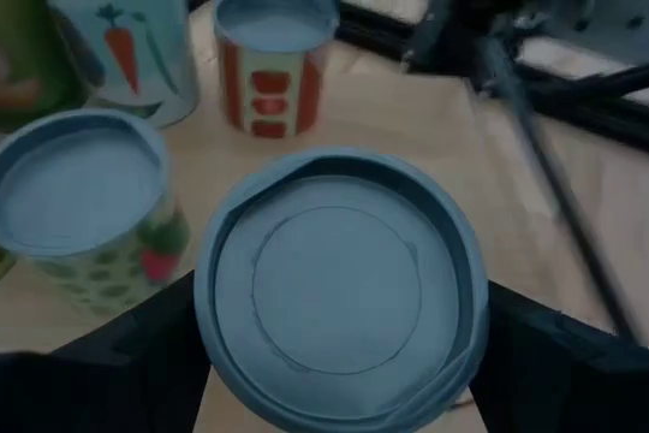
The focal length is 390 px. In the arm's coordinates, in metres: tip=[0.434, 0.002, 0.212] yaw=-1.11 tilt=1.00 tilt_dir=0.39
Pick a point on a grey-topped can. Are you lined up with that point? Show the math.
Grey-topped can: pixel (76, 206)
Where the gripper would land if lowered straight down: (340, 287)
Offset right in the image ≈ -0.090 m
Offset up in the image ≈ 0.036 m
Image right, in the arm's axes = (cos(yaw), sin(yaw)) = (cos(-1.11), sin(-1.11)) = (0.445, -0.896)
Image up, in the arm's axes = (-sin(yaw), cos(yaw)) = (0.896, 0.445)
Move = offset right × image right + offset up × image up = -0.090 × (0.445, -0.896) + 0.036 × (0.896, 0.445) = (-0.008, 0.097) m
New position = tip + move = (0.434, 0.002) + (-0.008, 0.097) = (0.426, 0.099) m
Distance to move = √((-0.008)² + 0.097²) = 0.097 m
Lined up (within 0.02 m)? 0.097 ≥ 0.02, so no
